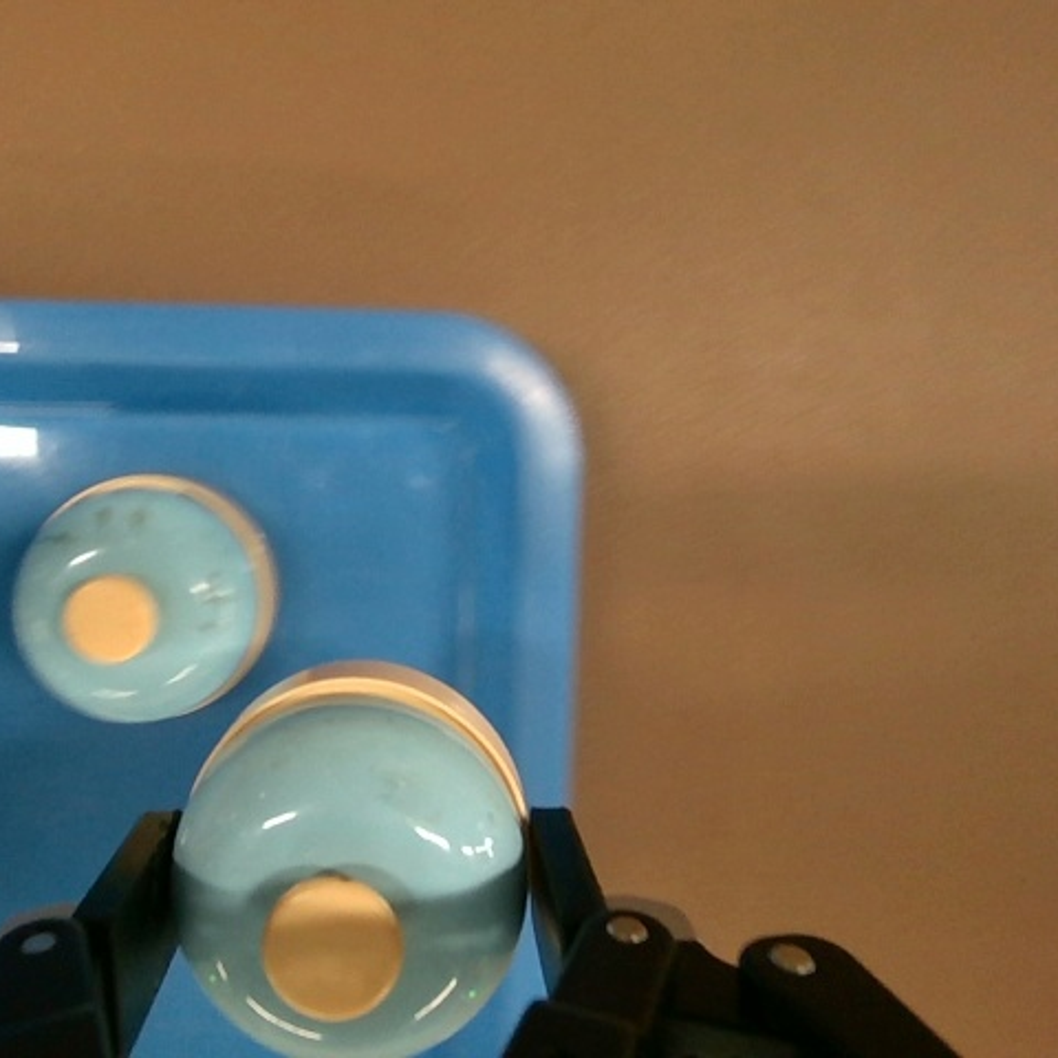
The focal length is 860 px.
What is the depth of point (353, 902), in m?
0.119
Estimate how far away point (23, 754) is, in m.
0.236
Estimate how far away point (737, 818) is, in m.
0.248
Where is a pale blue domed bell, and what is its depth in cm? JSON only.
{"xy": [353, 871], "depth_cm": 12.2}
